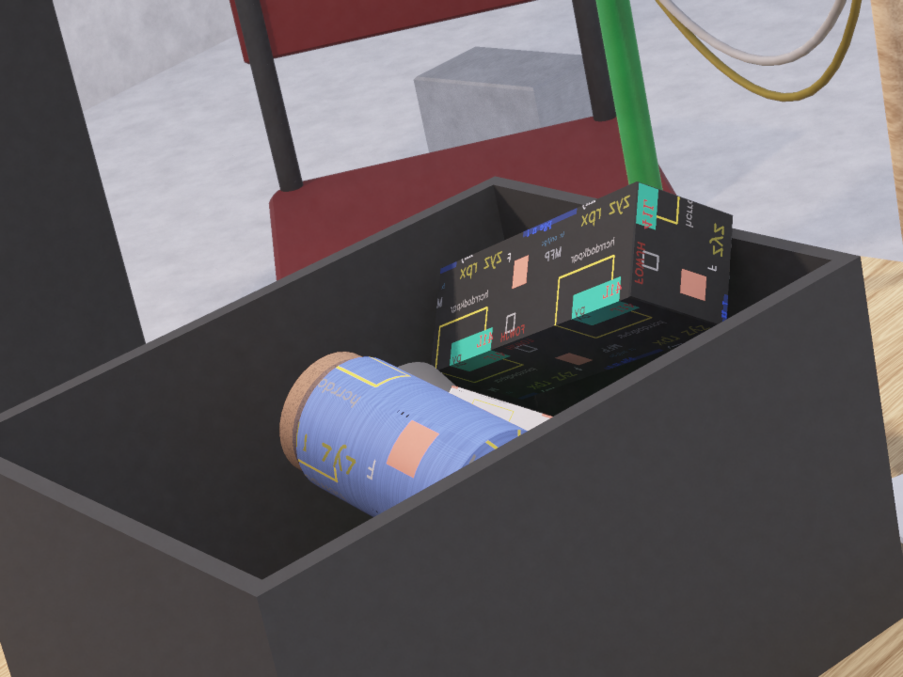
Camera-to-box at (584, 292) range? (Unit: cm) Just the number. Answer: 130
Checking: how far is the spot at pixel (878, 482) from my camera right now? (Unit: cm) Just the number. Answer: 131
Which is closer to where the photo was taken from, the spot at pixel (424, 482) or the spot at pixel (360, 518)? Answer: spot at pixel (424, 482)
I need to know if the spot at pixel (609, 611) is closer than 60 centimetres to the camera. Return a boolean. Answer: False
